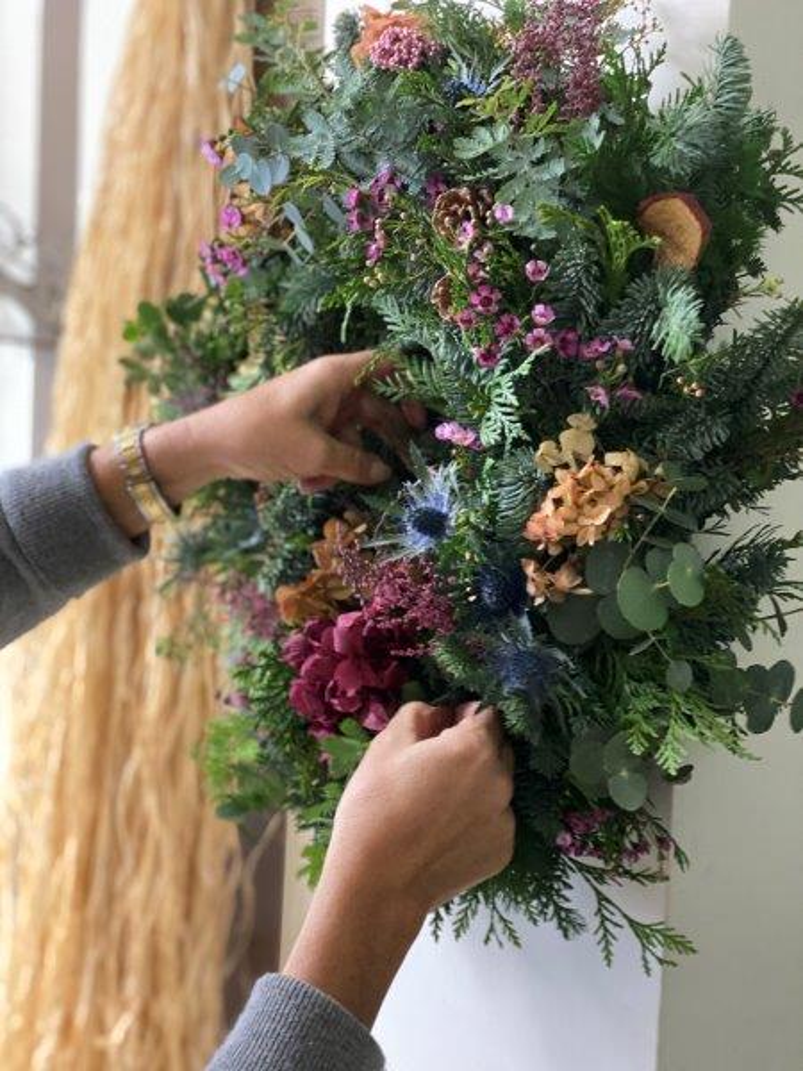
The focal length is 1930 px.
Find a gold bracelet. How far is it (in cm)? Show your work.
Pixel: (141, 477)
Edges: (124, 429), (159, 523)
Size in the image = √((159 - 124)² + (523 - 429)²) = 100 px
Physical size ≈ 6.7 cm
Depth = focal length × physical size / size in the image = 1930 × 6.7 / 100 = 129.3 cm
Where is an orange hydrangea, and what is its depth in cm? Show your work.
Pixel: (587, 502)
Edges: (532, 541), (641, 463)
Size in the image = √((641 - 532)² + (541 - 463)²) = 134 px
Physical size ≈ 6.7 cm
Depth = focal length × physical size / size in the image = 1930 × 6.7 / 134 = 96.5 cm
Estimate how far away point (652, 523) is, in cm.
97.3
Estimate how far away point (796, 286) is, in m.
1.12
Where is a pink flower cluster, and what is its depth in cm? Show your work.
Pixel: (345, 673)
Edges: (327, 620), (370, 730)
Size in the image = √((370 - 327)² + (730 - 620)²) = 118 px
Physical size ≈ 6.7 cm
Depth = focal length × physical size / size in the image = 1930 × 6.7 / 118 = 109.6 cm
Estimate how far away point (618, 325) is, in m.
0.98
